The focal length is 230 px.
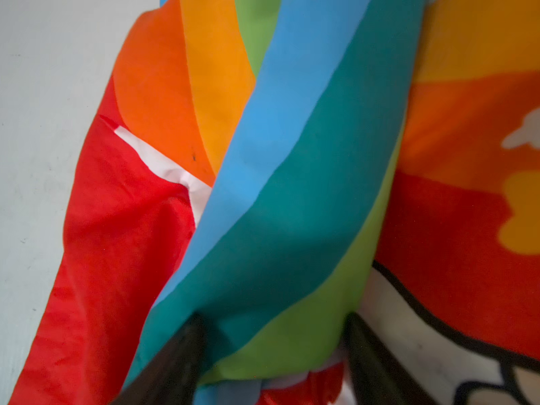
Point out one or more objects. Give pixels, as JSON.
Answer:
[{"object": "cloth", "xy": [293, 192]}]

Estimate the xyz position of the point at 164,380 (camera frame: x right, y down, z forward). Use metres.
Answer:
(-0.029, 0.046, 0.065)

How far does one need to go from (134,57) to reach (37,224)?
0.558ft

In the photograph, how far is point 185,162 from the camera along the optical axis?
111mm

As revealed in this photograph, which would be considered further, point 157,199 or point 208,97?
point 157,199

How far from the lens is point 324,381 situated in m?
0.10

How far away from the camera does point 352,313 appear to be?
92 millimetres

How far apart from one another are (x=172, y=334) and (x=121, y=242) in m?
0.07

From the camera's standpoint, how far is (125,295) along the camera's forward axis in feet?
0.41

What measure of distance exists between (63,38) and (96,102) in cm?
6.3

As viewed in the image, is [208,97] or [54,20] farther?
[54,20]

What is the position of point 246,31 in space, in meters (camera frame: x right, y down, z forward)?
(-0.009, -0.062, 0.088)

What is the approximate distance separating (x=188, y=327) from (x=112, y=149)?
0.342ft

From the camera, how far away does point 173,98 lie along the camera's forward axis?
107 millimetres

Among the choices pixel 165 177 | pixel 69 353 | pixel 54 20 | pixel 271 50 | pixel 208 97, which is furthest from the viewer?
pixel 54 20

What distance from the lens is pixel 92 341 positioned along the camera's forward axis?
0.389 ft

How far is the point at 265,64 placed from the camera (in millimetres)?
79

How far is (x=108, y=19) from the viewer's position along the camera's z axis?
0.19 meters
